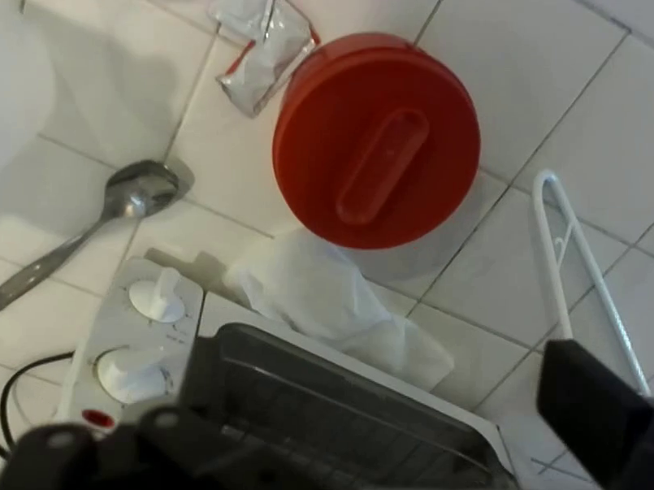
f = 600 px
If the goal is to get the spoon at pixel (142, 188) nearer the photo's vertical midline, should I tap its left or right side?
left
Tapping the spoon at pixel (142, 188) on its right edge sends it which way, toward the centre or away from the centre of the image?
away from the centre
